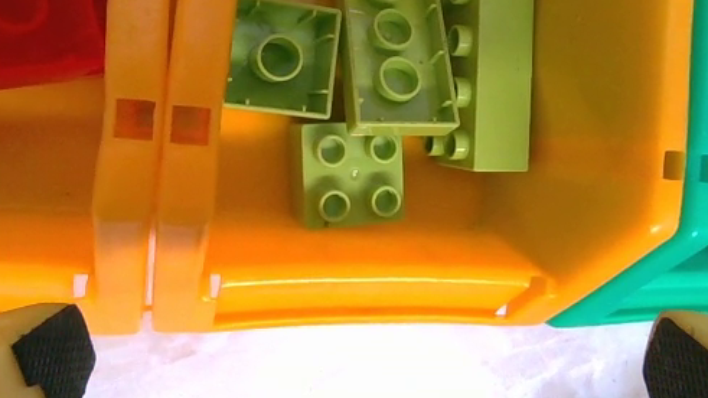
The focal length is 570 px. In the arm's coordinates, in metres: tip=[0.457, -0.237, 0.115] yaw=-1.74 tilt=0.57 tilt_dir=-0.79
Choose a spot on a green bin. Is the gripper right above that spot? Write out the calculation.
Green bin: at (705, 67)
Where the gripper would land: (290, 261)
Gap right in the picture ≈ 0.094 m
Gap up in the picture ≈ 0.051 m
Picture right, in the arm's axes = (cos(yaw), sin(yaw)) = (cos(-1.74), sin(-1.74)) = (-0.168, -0.986)
Picture up, in the arm's axes = (-sin(yaw), cos(yaw)) = (0.986, -0.168)
Move = gap right · picture right + gap up · picture up = 0.094 · (-0.168, -0.986) + 0.051 · (0.986, -0.168) = (0.034, -0.101) m
New position = tip + move = (0.457, -0.237) + (0.034, -0.101) = (0.491, -0.338) m
Length of the move = √(0.034² + (-0.101)²) = 0.107 m
Lined up (within 0.02 m)? 0.107 ≥ 0.02, so no
